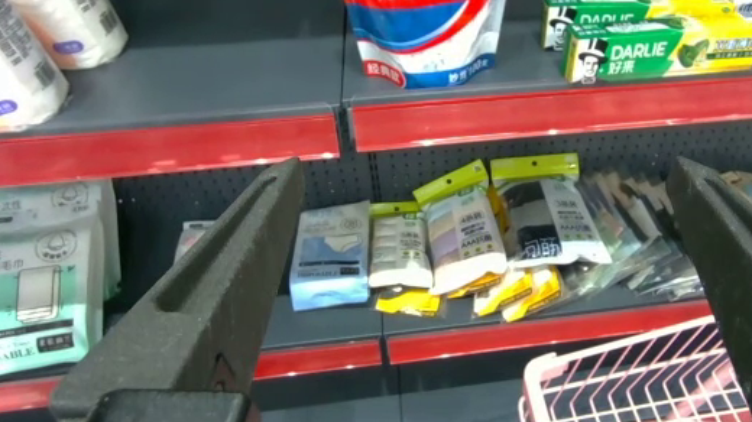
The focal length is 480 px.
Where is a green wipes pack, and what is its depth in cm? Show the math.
Pixel: (45, 265)
Opposite edges: (44, 229), (44, 366)
Span in pixels = 366 - 229 = 137 px
Actual span ~ 19.5 cm
Depth = focal length * actual span / span in pixels = 480 * 19.5 / 137 = 68.3 cm
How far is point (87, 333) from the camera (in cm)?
66.9
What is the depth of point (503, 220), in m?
0.81
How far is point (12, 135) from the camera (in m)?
0.39
